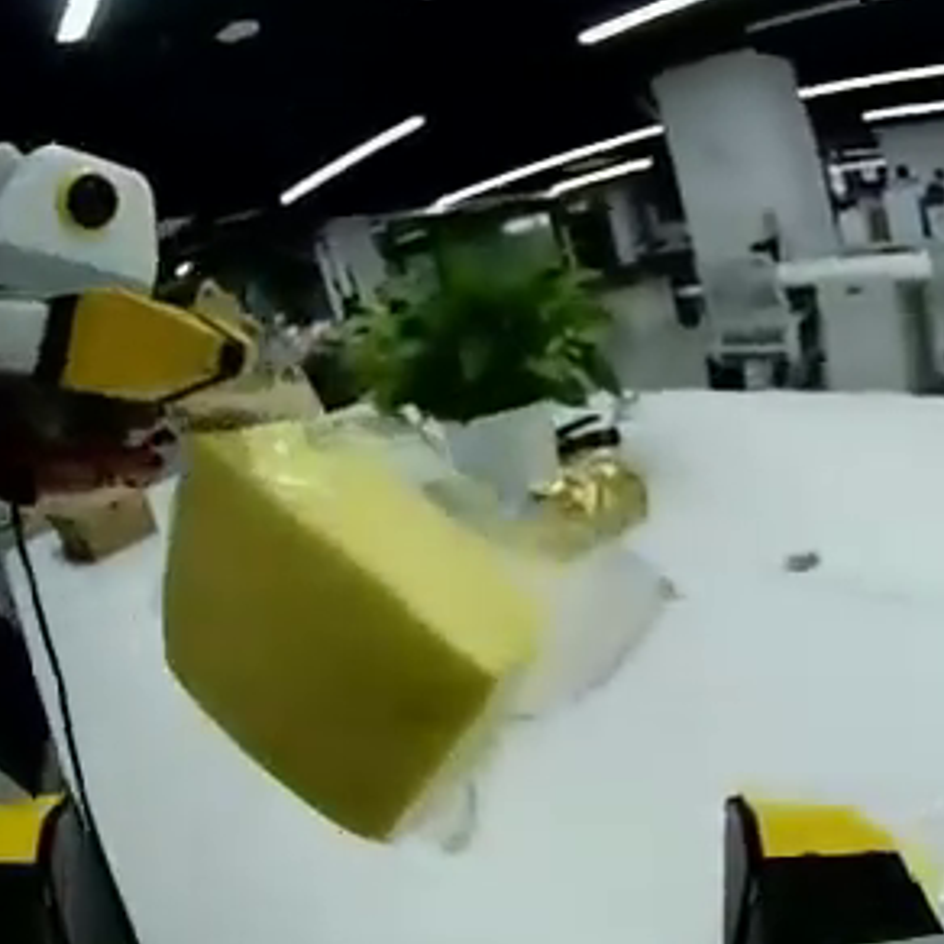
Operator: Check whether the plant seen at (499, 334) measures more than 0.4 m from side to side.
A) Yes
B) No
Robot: B)
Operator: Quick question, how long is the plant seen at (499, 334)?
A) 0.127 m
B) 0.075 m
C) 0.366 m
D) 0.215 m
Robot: C)
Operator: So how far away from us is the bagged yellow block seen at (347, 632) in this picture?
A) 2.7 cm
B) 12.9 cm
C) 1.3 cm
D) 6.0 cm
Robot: B)
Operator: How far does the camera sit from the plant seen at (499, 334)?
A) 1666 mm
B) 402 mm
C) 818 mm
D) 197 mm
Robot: C)
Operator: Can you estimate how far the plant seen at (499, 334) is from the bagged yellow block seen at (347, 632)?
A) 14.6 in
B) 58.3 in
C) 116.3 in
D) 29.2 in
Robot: D)
